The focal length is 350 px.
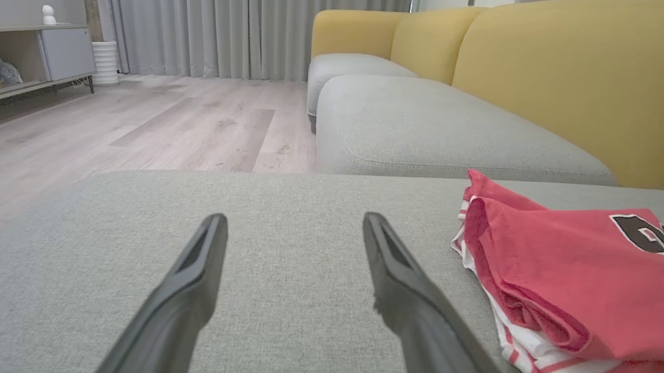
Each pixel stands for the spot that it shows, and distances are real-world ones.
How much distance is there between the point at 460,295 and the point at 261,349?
0.492ft

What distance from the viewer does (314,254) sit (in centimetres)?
29.4

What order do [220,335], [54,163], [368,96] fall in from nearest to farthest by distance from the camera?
[220,335] → [368,96] → [54,163]

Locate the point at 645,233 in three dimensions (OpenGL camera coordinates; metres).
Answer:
(0.250, -0.038, -0.294)

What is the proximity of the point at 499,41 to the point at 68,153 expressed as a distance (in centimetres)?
180.0

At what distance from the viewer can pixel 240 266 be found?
0.895 ft

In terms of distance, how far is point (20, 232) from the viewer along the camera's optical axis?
0.306 m

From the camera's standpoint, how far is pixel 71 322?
210 mm

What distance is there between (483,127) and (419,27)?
1549 millimetres

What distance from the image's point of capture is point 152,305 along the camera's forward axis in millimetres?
66

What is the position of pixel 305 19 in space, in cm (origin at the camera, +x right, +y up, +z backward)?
(-25.8, 162.6, -338.2)

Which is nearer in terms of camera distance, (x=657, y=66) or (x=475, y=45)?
(x=657, y=66)

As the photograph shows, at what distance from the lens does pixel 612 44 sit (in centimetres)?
81.7

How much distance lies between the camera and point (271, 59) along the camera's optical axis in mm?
3501

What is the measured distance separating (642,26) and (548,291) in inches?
32.19

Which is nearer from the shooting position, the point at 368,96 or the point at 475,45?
the point at 368,96

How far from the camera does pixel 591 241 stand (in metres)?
0.265

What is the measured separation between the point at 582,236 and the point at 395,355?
16.7 cm

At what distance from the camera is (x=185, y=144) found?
160.5 centimetres

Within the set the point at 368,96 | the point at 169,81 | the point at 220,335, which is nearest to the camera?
the point at 220,335

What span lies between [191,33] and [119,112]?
1.647 metres

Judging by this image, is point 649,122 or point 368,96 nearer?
point 649,122

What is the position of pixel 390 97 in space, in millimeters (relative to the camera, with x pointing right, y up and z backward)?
(170, 262, -1049)
